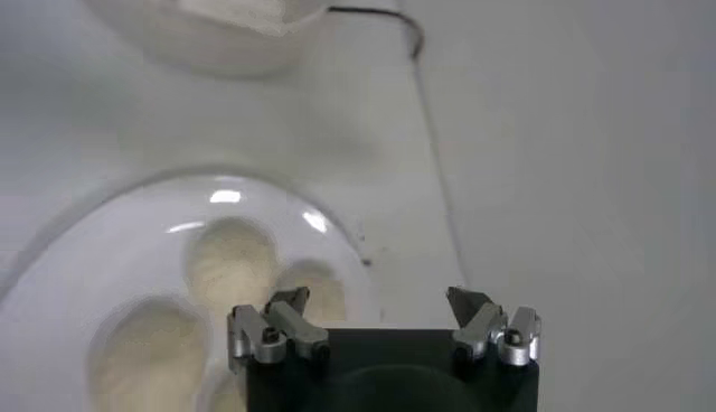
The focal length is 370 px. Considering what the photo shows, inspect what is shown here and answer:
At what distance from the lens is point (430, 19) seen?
584 millimetres

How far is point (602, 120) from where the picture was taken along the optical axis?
0.36m

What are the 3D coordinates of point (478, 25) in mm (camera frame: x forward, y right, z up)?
(505, 161, 253)

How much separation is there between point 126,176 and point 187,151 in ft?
0.19

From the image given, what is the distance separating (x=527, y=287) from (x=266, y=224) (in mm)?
315

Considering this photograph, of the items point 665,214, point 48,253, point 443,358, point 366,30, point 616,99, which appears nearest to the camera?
point 443,358

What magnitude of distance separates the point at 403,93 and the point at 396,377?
0.46 m

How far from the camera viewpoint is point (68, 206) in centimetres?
31.2

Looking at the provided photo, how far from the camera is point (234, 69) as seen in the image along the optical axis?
407 millimetres

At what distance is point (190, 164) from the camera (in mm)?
367

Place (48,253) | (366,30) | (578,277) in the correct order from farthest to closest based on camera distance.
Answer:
(366,30) > (578,277) > (48,253)

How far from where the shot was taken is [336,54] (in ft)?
1.60

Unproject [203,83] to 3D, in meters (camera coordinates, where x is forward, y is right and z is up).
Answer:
(0.394, -0.172, 0.134)

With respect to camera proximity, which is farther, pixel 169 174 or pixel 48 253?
pixel 169 174

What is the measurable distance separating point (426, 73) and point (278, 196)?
0.32 m

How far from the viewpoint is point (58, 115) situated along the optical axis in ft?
1.07

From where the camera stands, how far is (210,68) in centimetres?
40.1

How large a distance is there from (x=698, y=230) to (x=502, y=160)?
21.2 centimetres

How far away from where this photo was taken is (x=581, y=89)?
0.38m

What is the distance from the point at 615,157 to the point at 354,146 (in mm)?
281

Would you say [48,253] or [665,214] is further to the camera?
[665,214]

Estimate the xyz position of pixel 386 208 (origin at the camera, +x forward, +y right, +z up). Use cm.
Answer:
(46.2, 3.1, -0.1)

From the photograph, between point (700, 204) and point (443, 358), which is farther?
point (700, 204)
